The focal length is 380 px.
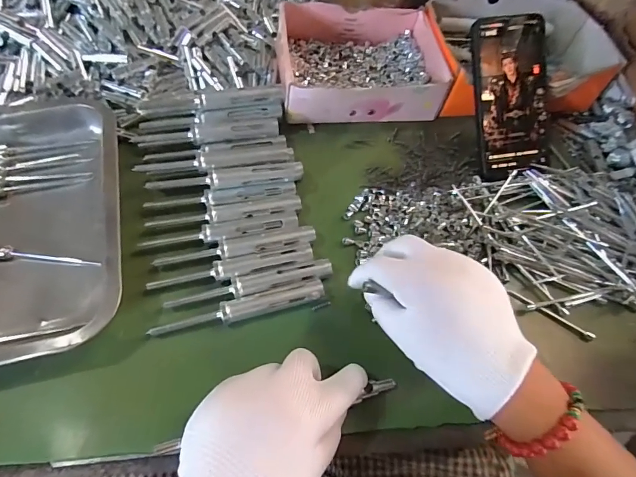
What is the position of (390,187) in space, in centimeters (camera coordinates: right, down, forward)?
(7.4, -5.2, 39.4)

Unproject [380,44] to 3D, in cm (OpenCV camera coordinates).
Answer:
(7.9, -24.4, 48.1)

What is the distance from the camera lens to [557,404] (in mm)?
235

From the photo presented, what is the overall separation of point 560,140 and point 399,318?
326 millimetres

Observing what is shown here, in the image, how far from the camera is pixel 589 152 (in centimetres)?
43.9

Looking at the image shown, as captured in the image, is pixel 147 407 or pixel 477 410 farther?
pixel 147 407

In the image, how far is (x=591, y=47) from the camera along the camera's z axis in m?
0.46

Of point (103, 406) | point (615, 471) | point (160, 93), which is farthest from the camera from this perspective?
point (160, 93)

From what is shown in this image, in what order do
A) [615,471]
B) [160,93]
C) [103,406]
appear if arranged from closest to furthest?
[615,471] → [103,406] → [160,93]

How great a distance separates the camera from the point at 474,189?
399mm

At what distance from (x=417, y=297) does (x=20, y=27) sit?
1.610 feet

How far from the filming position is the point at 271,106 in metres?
0.40

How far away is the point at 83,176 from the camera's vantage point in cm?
37.6

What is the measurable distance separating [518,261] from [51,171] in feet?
1.53

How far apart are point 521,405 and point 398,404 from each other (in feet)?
0.30

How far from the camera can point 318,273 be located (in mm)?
339

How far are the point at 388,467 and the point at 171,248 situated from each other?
302 millimetres

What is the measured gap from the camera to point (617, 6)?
0.48 m

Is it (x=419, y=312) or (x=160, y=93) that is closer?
(x=419, y=312)

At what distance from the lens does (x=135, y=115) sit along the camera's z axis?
401 millimetres

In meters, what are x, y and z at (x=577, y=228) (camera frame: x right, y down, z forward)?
(0.242, -0.009, 0.363)

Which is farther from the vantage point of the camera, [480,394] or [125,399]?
[125,399]

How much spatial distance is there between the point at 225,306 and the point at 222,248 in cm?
5.4
